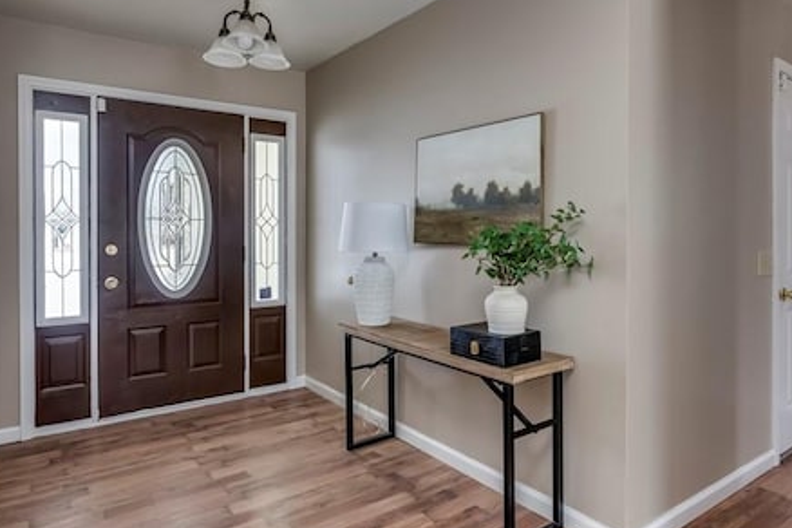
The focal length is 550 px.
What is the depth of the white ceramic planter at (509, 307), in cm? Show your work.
Opposite edges: (506, 285), (506, 335)
True size ~ 20.4 cm
Size in pixels = 335 - 285 = 50 px
Distance = focal length * true size / size in pixels = 550 * 20.4 / 50 = 224.4 cm
